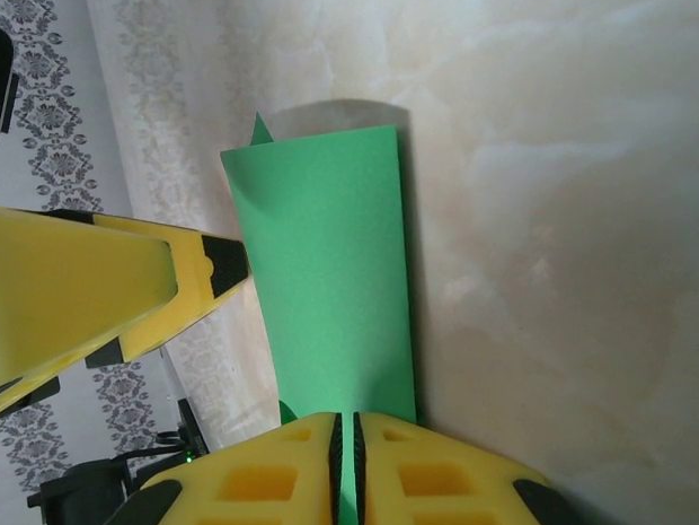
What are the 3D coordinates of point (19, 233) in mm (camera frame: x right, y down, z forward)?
(-65, -6, 87)

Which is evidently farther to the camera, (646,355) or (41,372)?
(41,372)

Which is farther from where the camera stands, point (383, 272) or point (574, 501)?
point (383, 272)

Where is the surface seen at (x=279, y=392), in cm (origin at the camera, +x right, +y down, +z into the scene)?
(-2.6, 4.8, 16.2)

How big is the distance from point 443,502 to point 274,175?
80 millimetres

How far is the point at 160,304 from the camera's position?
104 millimetres

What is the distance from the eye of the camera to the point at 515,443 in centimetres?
6.8

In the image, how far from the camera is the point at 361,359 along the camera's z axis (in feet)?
0.317

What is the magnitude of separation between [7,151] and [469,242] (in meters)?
0.666

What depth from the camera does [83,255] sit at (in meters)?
0.093

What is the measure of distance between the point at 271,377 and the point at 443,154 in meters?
0.135

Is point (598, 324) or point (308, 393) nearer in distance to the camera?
point (598, 324)

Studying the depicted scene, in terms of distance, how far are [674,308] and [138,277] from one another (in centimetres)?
9.8

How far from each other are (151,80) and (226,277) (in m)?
0.168

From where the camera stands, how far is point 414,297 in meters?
0.082

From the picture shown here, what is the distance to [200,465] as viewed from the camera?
68 mm

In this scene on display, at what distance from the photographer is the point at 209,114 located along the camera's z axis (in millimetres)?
172

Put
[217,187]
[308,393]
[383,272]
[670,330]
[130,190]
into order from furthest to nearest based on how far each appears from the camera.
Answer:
[130,190]
[217,187]
[308,393]
[383,272]
[670,330]

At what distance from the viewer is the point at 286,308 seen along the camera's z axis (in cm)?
12.8

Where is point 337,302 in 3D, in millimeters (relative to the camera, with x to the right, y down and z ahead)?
(-3, 9, 99)

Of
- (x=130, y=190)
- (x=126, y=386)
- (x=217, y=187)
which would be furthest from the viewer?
(x=126, y=386)

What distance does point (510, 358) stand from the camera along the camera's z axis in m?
0.065

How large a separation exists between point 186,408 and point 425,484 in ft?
1.653
